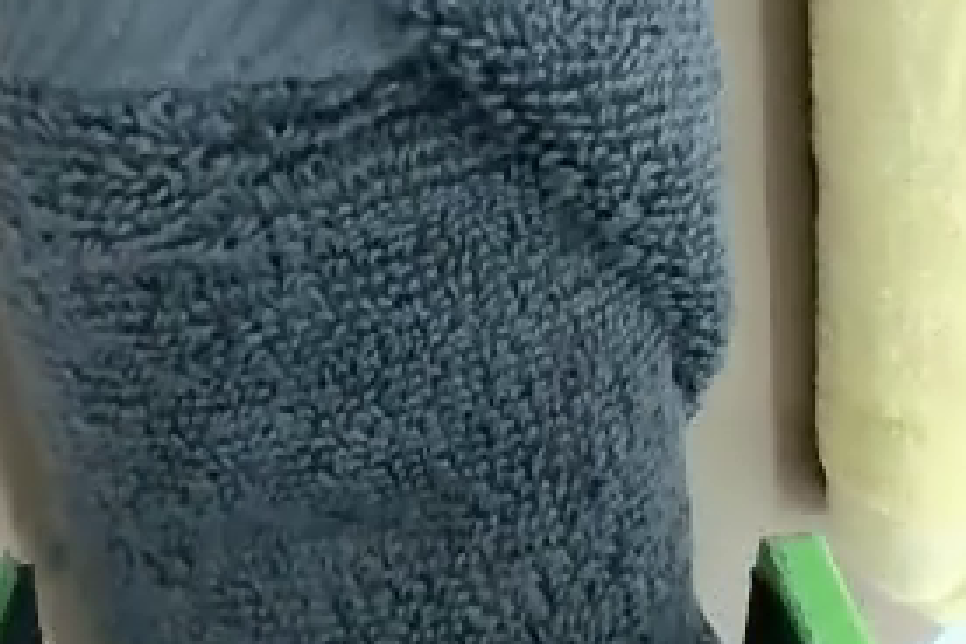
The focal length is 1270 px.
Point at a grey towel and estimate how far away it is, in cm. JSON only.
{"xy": [348, 313], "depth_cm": 10.2}
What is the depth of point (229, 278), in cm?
10.0
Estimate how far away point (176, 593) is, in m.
0.117
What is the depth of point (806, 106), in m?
0.250
